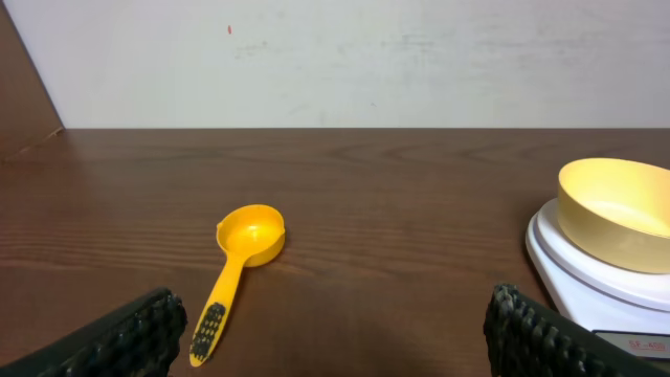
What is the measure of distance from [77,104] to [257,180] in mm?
405

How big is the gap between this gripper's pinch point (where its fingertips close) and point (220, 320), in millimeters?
203

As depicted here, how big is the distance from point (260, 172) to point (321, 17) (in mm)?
254

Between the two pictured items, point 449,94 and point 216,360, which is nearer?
point 216,360

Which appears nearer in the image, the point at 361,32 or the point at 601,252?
the point at 601,252

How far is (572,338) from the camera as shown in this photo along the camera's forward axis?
2.70 inches

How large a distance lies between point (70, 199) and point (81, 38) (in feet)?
0.929

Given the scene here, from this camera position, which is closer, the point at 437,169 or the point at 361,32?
the point at 437,169

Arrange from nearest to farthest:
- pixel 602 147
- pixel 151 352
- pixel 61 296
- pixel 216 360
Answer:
pixel 151 352, pixel 216 360, pixel 61 296, pixel 602 147

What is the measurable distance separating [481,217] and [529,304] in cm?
31.7

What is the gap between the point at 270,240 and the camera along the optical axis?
0.341 m

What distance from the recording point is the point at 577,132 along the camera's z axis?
566mm

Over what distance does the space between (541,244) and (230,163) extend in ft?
1.329

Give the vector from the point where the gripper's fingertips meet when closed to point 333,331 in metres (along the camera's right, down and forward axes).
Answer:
(-0.002, 0.078, 0.171)

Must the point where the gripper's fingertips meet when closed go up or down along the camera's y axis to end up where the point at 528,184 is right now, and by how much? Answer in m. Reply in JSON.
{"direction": "up", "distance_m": 0.039}

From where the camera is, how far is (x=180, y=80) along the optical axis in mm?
569

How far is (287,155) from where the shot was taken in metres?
0.521

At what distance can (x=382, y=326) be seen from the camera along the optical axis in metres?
0.268

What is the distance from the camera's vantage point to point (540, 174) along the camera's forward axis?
0.454 m

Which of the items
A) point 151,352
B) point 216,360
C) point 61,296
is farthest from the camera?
point 61,296

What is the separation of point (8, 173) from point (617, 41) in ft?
3.104

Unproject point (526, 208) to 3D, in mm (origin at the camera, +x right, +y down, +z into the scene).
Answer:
(218, 23, 391)

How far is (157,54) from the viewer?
21.61 inches

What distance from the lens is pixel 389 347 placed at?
25.3 cm

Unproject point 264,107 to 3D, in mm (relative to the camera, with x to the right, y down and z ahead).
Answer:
(-127, -141, 590)

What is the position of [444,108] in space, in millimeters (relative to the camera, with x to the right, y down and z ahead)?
(184, -138, 583)

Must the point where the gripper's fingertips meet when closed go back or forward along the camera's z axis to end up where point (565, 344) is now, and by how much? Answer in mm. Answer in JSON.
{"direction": "back", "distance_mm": 26}
